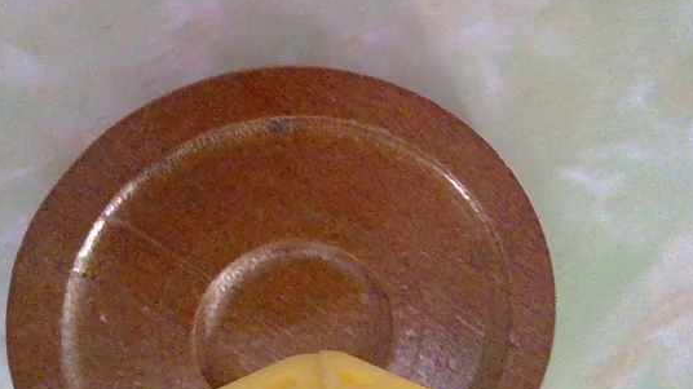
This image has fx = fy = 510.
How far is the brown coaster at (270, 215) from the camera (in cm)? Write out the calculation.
Real span ≈ 10.4 cm
Edge pixels: (10, 300), (540, 226)
Apparent span = √((540 - 10)² + (300 - 226)²) = 535 px
Distance = focal length × real span / apparent span = 510 × 10.4 / 535 = 9.9 cm
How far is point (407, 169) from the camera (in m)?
0.097
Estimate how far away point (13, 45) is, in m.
0.092
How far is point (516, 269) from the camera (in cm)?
10.4
